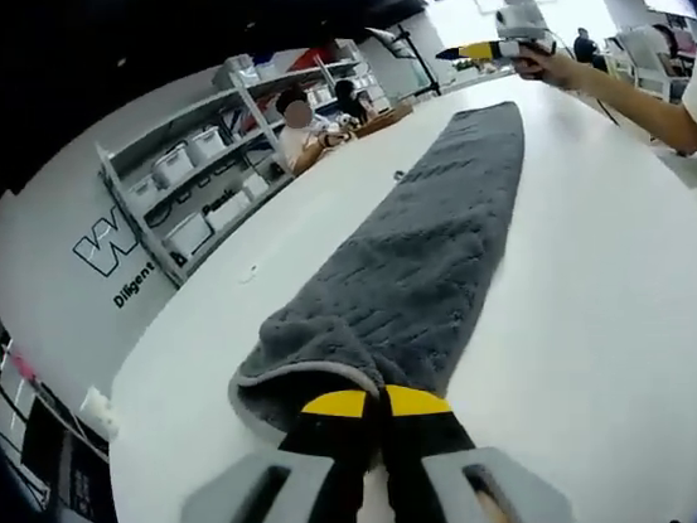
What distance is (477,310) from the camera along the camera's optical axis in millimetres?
141

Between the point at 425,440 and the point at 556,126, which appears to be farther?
the point at 556,126

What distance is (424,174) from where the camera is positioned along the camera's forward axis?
0.333m

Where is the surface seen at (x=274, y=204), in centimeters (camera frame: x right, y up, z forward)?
(-27.9, 21.1, 95.3)

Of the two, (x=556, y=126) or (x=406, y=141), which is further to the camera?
(x=406, y=141)

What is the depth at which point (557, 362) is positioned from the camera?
0.294 ft

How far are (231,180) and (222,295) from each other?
274.6 cm

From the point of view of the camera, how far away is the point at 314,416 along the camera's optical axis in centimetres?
7.9

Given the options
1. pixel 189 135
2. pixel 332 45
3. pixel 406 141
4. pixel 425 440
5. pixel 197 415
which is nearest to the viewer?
pixel 425 440

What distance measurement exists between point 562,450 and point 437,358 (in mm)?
80

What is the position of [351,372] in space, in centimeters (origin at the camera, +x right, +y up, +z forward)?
(0.0, -4.8, 11.0)

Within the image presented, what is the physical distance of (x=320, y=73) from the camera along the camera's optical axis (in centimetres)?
335.7

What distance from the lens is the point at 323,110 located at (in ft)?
10.448

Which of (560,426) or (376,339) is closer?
(560,426)

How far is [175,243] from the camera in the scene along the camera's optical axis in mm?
1894

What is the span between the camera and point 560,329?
0.330 feet

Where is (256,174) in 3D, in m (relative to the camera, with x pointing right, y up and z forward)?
(-0.977, 0.909, 2.580)

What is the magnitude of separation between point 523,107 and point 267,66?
3.191 m

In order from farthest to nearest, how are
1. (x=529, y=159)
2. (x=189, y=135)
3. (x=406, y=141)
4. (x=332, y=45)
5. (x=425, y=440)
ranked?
(x=332, y=45), (x=189, y=135), (x=406, y=141), (x=529, y=159), (x=425, y=440)

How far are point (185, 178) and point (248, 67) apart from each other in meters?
1.594

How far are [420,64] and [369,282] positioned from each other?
95.67 inches

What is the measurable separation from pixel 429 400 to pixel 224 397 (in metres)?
0.204

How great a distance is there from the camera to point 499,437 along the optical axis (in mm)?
81
